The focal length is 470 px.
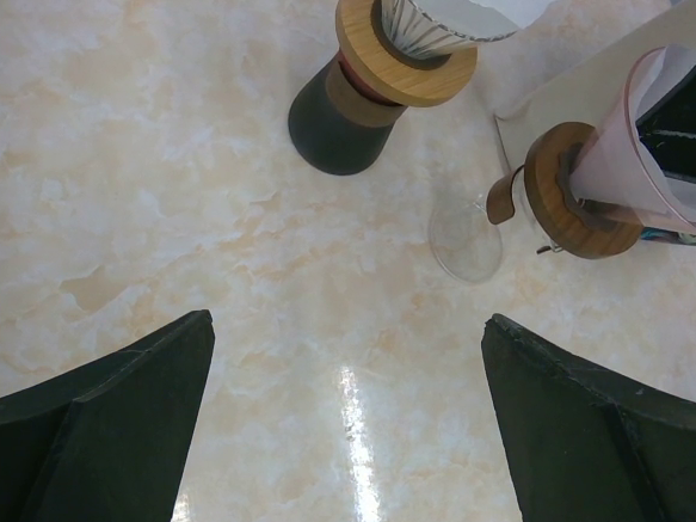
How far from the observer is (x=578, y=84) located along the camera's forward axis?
0.427m

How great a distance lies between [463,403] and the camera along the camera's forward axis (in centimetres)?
41.2

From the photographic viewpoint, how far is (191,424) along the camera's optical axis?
13.0 centimetres

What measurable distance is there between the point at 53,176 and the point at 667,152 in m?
0.403

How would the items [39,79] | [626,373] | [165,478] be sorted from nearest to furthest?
[165,478] < [39,79] < [626,373]

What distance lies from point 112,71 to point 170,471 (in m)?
0.359

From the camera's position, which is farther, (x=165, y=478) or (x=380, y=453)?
(x=380, y=453)

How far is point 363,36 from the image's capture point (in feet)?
0.934

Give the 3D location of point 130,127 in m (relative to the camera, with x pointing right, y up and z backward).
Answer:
(-0.172, 0.106, -0.365)

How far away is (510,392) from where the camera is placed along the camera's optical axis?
4.87 inches

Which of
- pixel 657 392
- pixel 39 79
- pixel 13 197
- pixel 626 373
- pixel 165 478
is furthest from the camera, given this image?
pixel 626 373

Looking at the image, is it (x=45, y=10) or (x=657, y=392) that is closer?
(x=657, y=392)

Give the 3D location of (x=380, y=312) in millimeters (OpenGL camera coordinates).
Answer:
(28, -44, -404)

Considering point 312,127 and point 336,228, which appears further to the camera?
point 336,228

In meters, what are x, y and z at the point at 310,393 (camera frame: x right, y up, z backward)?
(-0.029, -0.104, -0.366)

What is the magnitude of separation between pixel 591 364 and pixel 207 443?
0.975ft

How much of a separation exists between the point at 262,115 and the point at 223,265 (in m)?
0.140

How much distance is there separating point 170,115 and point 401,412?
311mm

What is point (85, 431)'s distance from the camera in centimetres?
7.8

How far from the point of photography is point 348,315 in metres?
0.393

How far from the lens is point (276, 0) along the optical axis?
44.4 cm

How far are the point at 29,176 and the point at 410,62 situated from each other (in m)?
0.278

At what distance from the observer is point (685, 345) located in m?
0.529
